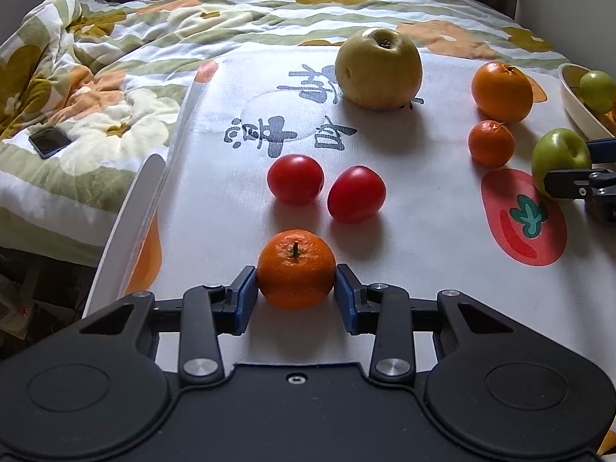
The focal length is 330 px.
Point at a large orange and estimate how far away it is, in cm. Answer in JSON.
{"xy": [296, 266], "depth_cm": 13.4}
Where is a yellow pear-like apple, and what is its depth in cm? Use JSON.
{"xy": [379, 63], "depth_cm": 22.2}
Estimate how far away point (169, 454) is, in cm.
3.7
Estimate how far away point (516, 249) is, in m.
0.17
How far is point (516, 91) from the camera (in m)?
0.22
